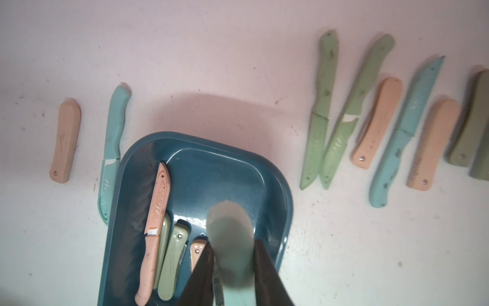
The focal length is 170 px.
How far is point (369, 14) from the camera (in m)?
0.199
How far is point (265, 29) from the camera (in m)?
0.205
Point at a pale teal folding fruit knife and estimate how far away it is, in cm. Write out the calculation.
Position in the image: (423, 81)
Opposite edges: (396, 126), (414, 133)
Size in the image = sqrt((414 - 396)^2 + (133 - 126)^2) = 19 px
Actual size: about 2.2 cm
Distance from the camera = focal length * actual size / size in the image = 170 * 2.2 / 19 = 19.7 cm
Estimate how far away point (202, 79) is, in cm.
21.3
